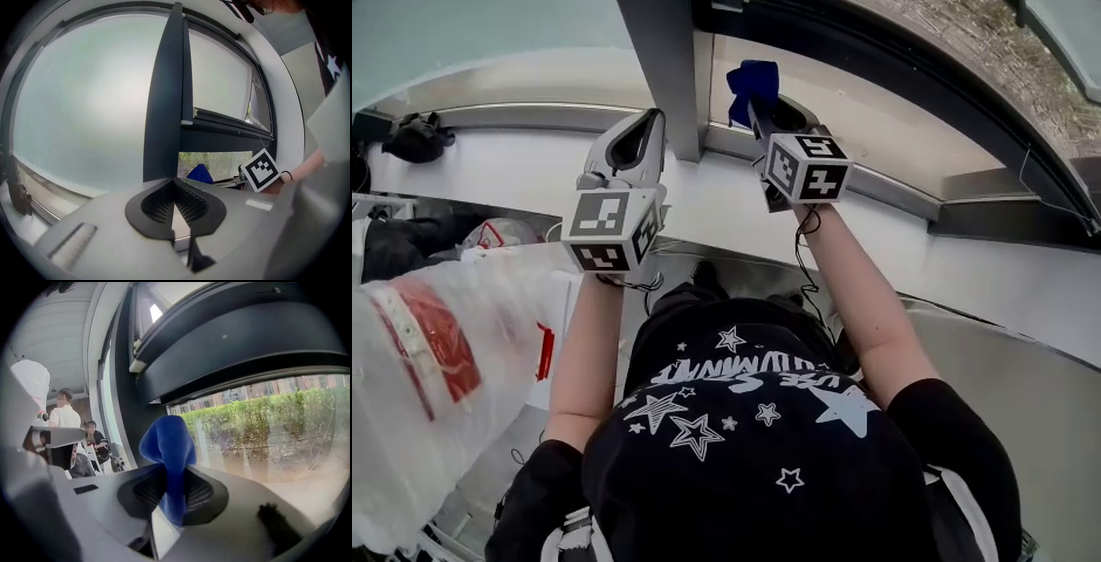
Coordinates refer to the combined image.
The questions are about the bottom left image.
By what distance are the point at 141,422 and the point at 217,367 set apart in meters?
0.16

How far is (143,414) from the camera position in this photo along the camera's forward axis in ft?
0.55

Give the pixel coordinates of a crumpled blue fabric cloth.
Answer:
[167, 445]

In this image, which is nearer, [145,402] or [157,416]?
[145,402]

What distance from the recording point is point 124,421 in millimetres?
138

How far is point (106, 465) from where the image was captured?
3.719 feet

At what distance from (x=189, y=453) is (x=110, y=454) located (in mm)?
1877

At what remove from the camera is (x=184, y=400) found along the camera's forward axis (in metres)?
0.19

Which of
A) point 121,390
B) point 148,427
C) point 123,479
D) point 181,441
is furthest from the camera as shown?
point 148,427

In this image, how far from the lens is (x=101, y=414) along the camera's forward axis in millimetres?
1301

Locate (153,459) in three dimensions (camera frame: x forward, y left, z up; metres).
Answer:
(0.107, 0.032, -0.051)

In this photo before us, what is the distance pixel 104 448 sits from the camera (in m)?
1.26

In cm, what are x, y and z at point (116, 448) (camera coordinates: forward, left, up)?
(136.9, 116.4, -52.7)

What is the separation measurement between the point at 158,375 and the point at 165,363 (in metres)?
0.02

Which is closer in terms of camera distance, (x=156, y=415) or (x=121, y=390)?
(x=121, y=390)

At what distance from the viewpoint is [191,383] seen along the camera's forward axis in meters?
0.14

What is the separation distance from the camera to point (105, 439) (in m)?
1.34

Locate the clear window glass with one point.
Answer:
(263, 429)

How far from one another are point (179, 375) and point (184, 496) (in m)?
0.15
